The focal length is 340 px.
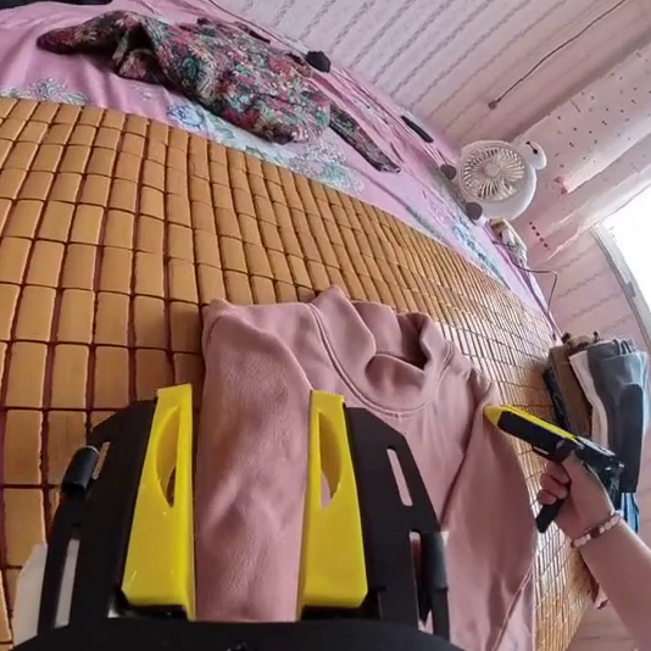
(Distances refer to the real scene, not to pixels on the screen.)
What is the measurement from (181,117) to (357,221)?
9.14 inches

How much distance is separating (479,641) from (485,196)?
37.33 inches

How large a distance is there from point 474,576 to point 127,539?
32.5 cm

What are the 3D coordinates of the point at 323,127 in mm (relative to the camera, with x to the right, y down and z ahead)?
(9, -314, 509)

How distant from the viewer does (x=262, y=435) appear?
0.156 meters

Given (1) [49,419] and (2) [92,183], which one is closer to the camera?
(1) [49,419]

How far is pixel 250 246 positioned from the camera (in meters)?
0.269

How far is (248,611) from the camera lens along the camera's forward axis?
110mm

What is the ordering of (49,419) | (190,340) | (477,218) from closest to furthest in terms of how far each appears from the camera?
(49,419), (190,340), (477,218)

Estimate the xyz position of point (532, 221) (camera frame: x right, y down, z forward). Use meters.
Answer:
(0.975, -0.508, 1.470)

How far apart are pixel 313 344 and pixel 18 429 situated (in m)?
0.183

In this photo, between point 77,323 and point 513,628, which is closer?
point 77,323

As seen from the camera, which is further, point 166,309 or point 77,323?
point 166,309

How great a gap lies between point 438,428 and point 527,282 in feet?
3.096

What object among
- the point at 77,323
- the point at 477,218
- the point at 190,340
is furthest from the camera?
the point at 477,218

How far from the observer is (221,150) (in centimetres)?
32.2

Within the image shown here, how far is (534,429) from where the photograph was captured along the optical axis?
32.5 cm

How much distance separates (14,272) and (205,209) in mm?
155

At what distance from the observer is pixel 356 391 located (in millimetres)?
243

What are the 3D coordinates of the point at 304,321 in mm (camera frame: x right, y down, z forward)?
(-14, -3, 239)

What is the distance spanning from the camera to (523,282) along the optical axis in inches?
39.23

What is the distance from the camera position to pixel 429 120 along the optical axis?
4.811 ft

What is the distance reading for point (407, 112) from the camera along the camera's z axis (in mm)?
1282
